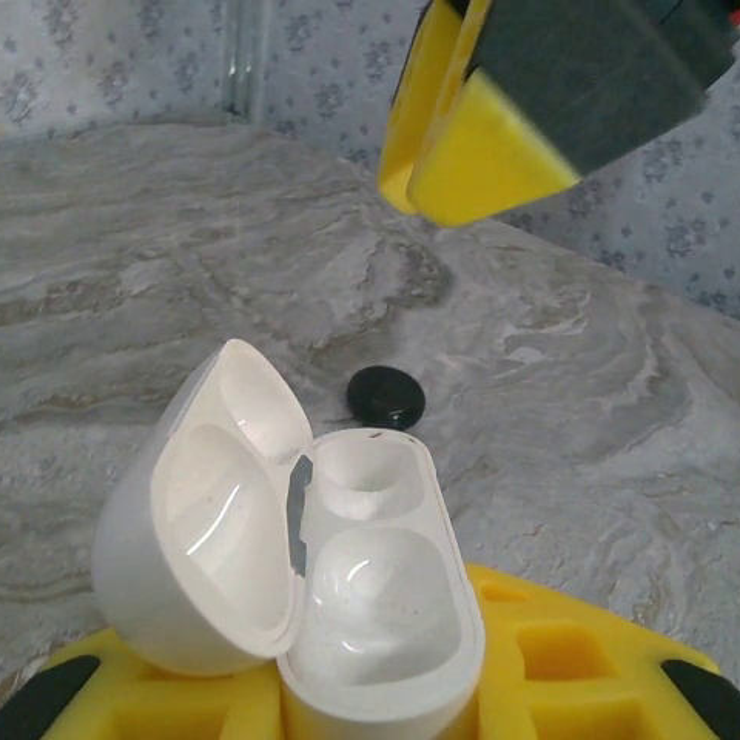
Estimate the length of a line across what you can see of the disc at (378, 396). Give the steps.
Actual span ≈ 4.9 cm
Endpoints: (345, 392), (425, 402)
Span in the image = √((425 - 345)² + (402 - 392)²) = 81 px
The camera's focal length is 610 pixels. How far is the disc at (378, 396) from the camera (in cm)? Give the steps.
Depth = focal length · actual span / span in the image = 610 · 4.9 / 81 = 36.9 cm
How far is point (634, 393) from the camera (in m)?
0.46
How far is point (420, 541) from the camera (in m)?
0.07
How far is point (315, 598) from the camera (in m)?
0.06
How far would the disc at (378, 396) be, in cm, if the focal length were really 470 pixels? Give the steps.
Depth = focal length · actual span / span in the image = 470 · 4.9 / 81 = 28.4 cm
